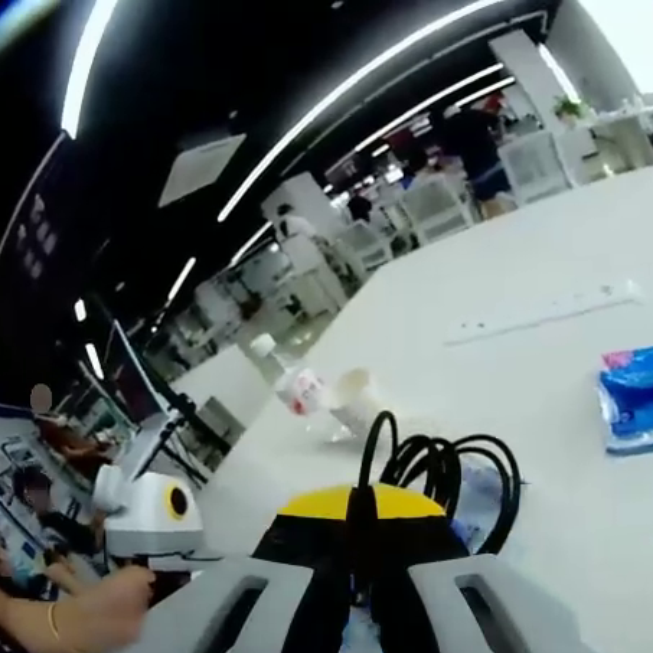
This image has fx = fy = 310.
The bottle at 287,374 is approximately 5.3 centimetres in width.
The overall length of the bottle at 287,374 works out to 12.1 centimetres.
